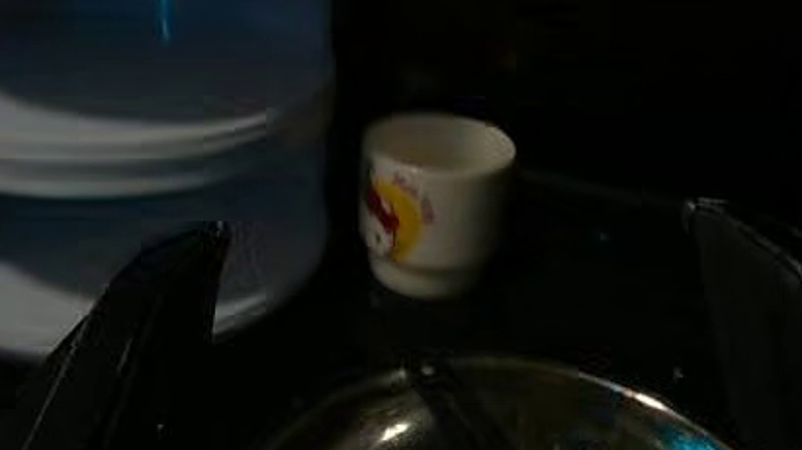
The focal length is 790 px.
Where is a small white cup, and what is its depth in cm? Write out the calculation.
Location: (433, 200)
Edge pixels: (410, 294), (446, 113)
Size in pixels = √((446 - 410)² + (294 - 113)²) = 185 px
True size ≈ 10.9 cm
Distance = focal length · true size / size in pixels = 790 · 10.9 / 185 = 46.5 cm
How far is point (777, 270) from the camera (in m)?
0.09
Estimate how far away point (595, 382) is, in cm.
28.4
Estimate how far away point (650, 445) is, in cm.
26.6
